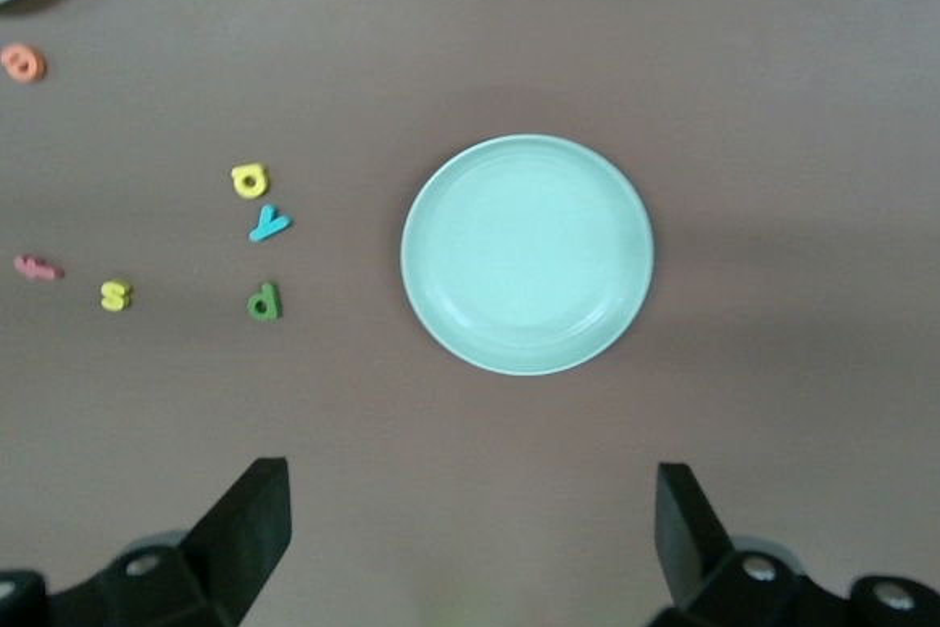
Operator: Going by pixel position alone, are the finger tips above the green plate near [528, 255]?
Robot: No.
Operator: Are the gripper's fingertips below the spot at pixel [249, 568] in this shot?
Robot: No.
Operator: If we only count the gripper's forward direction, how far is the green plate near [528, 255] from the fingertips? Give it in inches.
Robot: About 14 inches along the axis.
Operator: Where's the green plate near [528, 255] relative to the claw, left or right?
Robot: Right!
